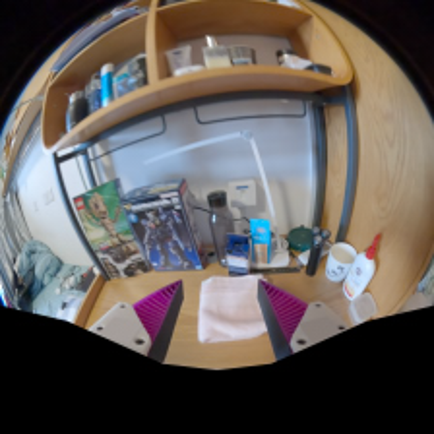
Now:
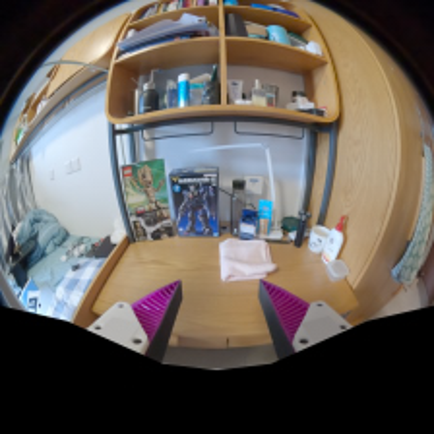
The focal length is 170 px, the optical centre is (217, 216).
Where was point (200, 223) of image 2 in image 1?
[175, 257]
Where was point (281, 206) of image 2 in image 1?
[287, 215]
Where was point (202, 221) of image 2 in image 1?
[176, 254]
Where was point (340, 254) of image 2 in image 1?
[367, 287]
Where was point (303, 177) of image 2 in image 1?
[312, 171]
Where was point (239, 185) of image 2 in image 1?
[217, 200]
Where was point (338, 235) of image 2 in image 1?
[367, 263]
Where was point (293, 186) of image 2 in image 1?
[300, 186]
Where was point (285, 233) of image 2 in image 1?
[294, 255]
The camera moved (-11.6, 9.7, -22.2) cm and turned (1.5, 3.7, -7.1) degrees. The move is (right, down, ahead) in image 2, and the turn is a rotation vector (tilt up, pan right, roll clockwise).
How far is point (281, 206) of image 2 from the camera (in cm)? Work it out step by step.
Match in image 1: (287, 215)
Lens distortion: small
Corrected for the turn = (287, 215) rotated by (-1.5, -3.7, 7.1) degrees = (274, 227)
Parallax in y = 227 - 206 = 21 px
Pixels from centre = 227 - 216 = 11 px
Depth = (focal length * move down - pixels from centre * move ahead) / parallax = (170 * 9.7 - 11 * (-22.2)) / 21 = (1649 - (-244.2)) / 21 = 1893.2 / 21 = 90.2 cm
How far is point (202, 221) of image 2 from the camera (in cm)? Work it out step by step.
Match in image 1: (176, 254)
Lens distortion: small
Corrected for the turn = (176, 254) rotated by (-1.5, -3.7, 7.1) degrees = (159, 253)
Parallax in x = 159 - 202 = -43 px
Pixels from centre = 159 - 217 = -58 px
Depth = (focal length * move right - pixels from centre * move ahead) / parallax = (170 * (-11.6) - (-58) * (-22.2)) / (-43) = (-1972 - 1287.6) / (-43) = -3259.6 / (-43) = 75.8 cm
